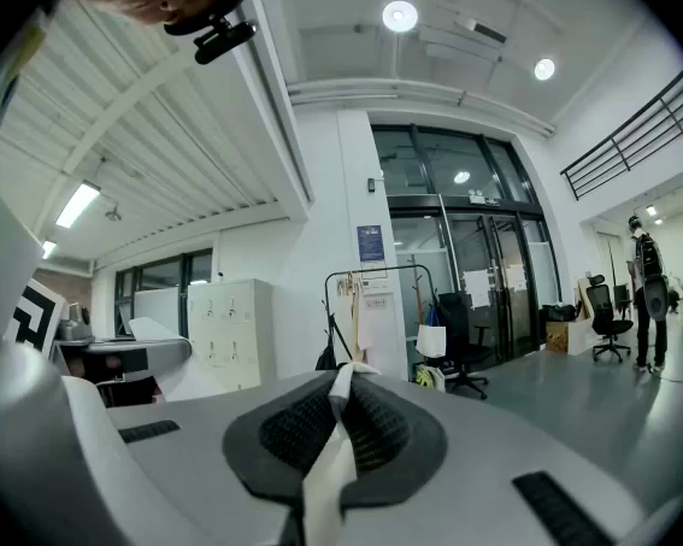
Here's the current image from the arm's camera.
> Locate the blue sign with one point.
370,242
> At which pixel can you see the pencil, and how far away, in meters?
There isn't a pencil in this view.
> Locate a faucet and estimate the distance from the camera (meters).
No faucet in view, so I can't say.
